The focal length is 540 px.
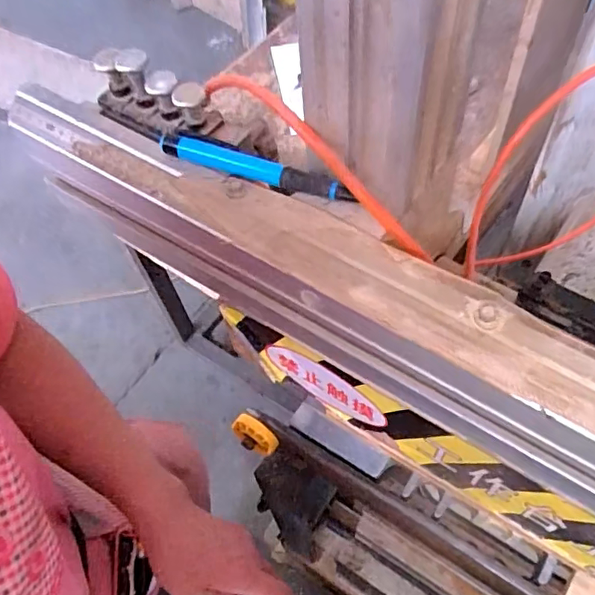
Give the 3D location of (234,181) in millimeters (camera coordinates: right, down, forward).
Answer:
(-35, -62, 321)

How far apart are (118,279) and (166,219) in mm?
1638

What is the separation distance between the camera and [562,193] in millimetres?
826

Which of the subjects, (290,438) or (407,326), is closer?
(407,326)

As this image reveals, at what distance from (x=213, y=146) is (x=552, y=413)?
0.756ft

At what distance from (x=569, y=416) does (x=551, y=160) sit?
69.0cm

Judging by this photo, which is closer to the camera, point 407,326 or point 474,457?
point 407,326

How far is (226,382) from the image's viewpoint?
143.1 cm

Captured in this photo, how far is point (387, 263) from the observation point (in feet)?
0.940

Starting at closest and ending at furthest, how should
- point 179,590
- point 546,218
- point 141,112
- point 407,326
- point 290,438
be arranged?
1. point 407,326
2. point 141,112
3. point 179,590
4. point 290,438
5. point 546,218

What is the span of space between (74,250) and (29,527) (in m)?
1.757

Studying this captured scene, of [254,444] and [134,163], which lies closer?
[134,163]

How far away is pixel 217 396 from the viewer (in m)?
1.437

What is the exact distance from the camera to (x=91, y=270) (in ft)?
6.229

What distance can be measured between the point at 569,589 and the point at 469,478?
149 mm

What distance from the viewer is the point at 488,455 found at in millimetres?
311

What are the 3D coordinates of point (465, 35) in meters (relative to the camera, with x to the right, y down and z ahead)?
(0.082, -0.124, 0.282)

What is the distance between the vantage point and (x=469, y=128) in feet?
4.146

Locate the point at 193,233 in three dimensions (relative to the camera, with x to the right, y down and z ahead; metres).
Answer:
(-0.060, -0.035, 0.334)

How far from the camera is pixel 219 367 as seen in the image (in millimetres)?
1450

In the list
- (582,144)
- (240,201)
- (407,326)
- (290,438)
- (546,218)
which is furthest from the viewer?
(546,218)

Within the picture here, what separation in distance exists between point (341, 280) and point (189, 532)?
26.0 cm

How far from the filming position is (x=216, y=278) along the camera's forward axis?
36.7 cm
